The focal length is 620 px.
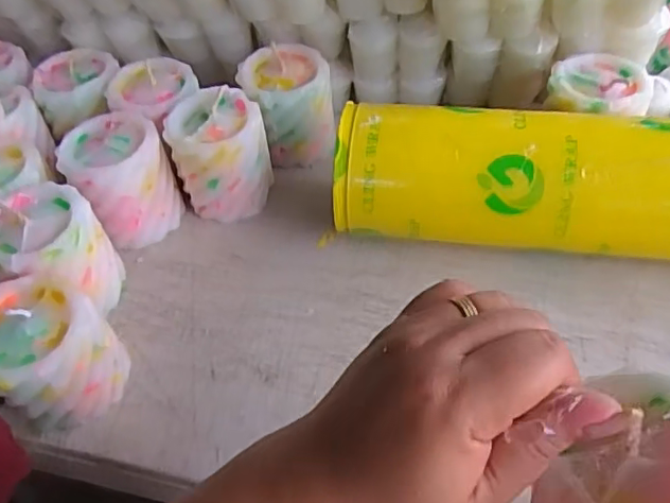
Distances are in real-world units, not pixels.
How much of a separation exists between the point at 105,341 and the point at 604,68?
0.39 m

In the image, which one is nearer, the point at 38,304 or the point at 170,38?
the point at 38,304

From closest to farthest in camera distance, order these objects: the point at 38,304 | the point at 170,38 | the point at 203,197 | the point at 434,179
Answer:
1. the point at 38,304
2. the point at 434,179
3. the point at 203,197
4. the point at 170,38

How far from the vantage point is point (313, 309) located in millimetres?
413

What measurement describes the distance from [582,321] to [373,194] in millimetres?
153

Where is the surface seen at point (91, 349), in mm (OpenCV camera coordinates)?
(-132, 53, 339)

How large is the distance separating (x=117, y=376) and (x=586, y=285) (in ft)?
0.99

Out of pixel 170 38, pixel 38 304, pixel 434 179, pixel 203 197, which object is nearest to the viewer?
pixel 38 304

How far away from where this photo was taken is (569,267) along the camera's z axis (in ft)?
1.38

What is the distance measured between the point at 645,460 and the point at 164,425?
0.27 metres

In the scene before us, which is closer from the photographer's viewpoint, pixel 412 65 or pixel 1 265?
pixel 1 265

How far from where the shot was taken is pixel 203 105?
445 mm

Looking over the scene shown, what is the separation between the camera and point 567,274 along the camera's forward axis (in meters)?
0.42

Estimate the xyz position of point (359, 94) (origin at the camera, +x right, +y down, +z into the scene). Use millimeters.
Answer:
(21, -132, 526)

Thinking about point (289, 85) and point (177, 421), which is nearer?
point (177, 421)

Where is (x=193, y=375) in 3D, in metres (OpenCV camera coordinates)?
(-0.088, 0.077, 0.388)

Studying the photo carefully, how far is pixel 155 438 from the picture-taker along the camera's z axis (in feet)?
1.19

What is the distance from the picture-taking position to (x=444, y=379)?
0.19 metres

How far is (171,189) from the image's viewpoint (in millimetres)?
449

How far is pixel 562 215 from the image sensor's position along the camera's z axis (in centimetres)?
37.5

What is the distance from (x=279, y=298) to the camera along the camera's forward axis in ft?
1.38

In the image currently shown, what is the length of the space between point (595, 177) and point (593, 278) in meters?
0.08

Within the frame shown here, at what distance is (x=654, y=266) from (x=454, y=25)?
8.55 inches
